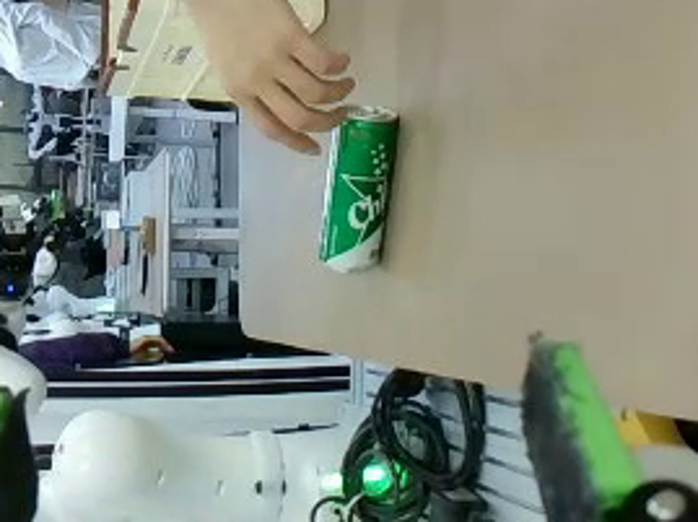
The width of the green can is 5 centimeters.
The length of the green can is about 15 centimeters.
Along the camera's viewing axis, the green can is 76 centimeters out.
